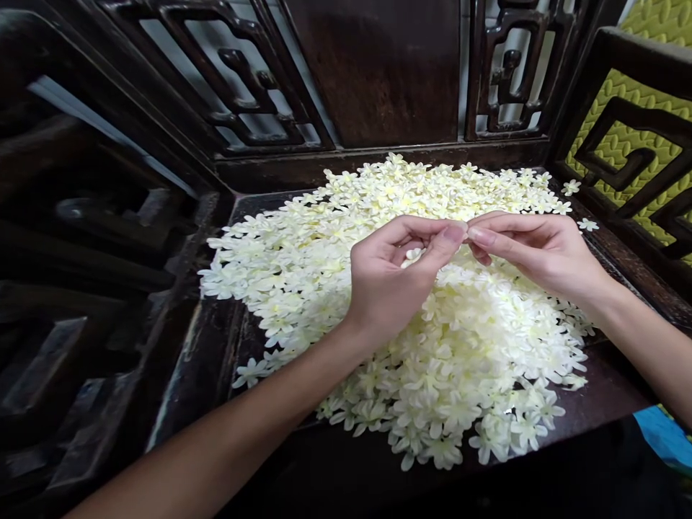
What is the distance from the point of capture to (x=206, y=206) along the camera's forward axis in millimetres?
442

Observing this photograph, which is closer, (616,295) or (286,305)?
(616,295)

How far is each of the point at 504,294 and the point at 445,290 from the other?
0.06 metres

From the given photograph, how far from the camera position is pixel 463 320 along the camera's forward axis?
174 millimetres

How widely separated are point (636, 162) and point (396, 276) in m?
0.36

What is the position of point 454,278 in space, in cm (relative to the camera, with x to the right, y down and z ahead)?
(9.1, 2.4, 19.7)

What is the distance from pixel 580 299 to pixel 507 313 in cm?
6.3

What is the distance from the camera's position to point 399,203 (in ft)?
1.01

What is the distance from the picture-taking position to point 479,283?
0.616ft

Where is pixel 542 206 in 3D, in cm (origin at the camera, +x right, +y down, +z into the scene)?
(29.7, -11.7, 28.9)

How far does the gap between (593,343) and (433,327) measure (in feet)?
0.62

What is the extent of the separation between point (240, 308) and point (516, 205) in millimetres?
406

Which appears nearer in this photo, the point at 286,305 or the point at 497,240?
the point at 497,240

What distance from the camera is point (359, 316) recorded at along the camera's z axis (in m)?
0.17

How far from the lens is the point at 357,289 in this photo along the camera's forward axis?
175 mm

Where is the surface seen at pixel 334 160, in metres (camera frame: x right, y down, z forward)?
(-0.015, -0.203, 0.407)

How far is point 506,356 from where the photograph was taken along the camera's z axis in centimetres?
15.7

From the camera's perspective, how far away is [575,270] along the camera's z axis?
0.368 feet

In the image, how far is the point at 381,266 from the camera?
167 millimetres

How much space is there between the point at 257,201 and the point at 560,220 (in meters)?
0.45

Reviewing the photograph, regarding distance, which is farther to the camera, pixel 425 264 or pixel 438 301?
pixel 438 301
